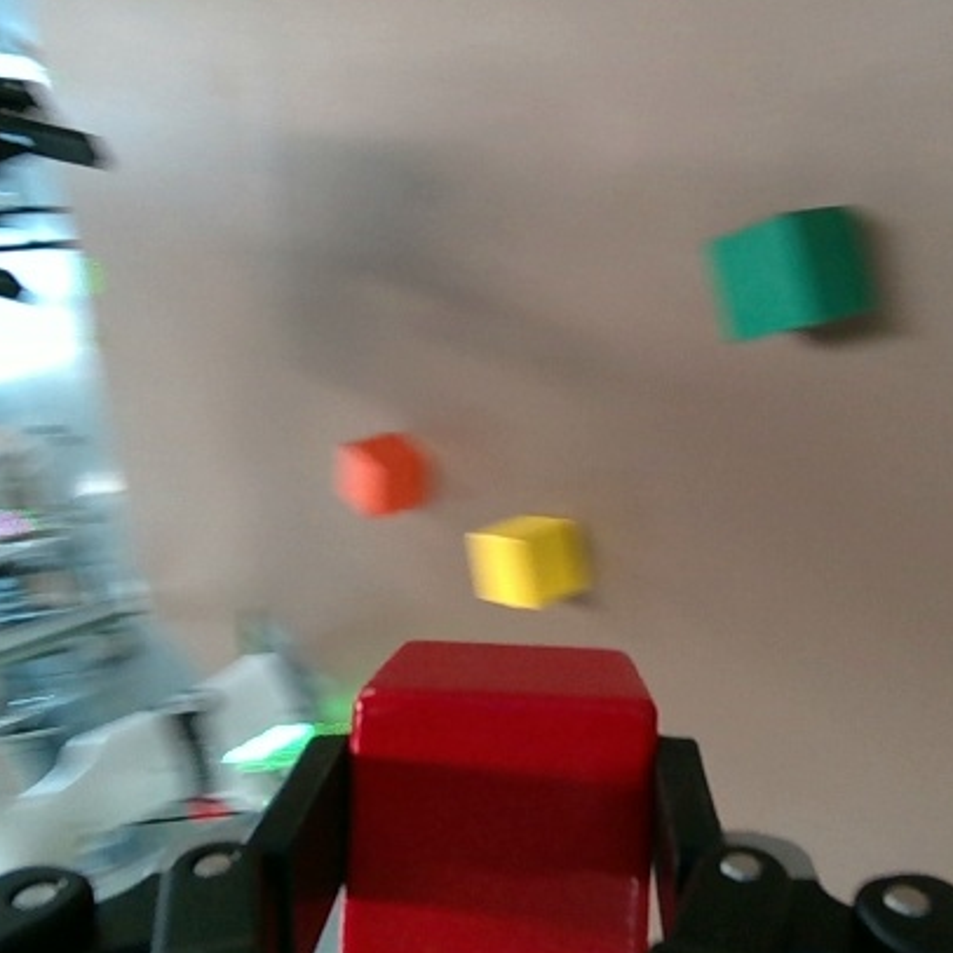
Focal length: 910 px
**Question:** Width of the red block at (379, 470) greater than 3 centimetres? Reply YES or NO.
**Answer:** YES

**Question:** The red block at (379, 470) is how far from the camera (centimeters)?
**Answer:** approx. 73.2 centimetres

